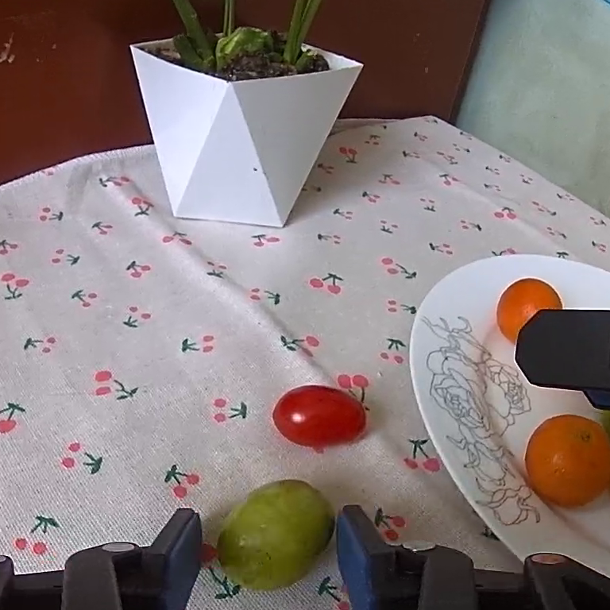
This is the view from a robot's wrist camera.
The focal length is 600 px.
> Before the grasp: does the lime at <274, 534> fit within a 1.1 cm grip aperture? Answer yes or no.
No.
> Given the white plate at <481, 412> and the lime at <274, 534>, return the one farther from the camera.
The white plate.
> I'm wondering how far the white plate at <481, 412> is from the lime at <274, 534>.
10.0 cm.
